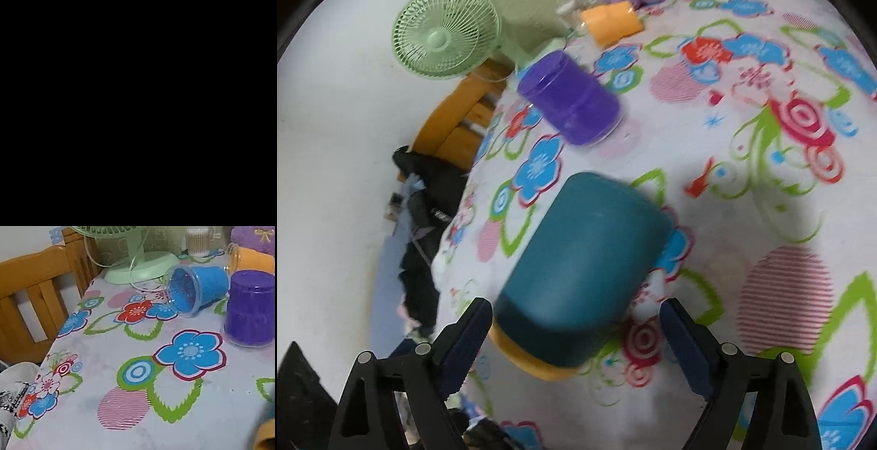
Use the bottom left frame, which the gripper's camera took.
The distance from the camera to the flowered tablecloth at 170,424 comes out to 8.9 inches.
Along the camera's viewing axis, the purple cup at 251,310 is 10.4 inches out.
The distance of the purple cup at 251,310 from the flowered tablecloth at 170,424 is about 6.0 inches.
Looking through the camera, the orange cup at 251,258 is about 16.1 inches away.
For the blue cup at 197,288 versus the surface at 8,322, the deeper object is the surface at 8,322.
